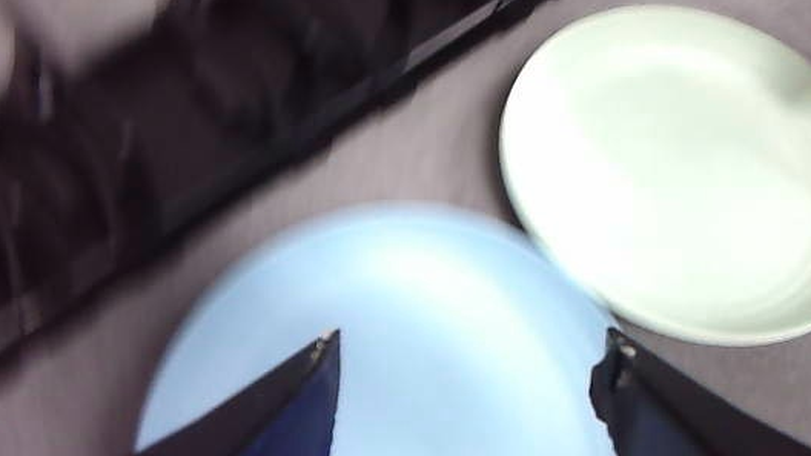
My fingers vs the green plate at (687,166): how far apart, left to right?
Answer: Right by 4.6 inches.
How far past the fingertips, in the pointing direction, is the green plate at (687,166)?
Answer: 9.8 inches.
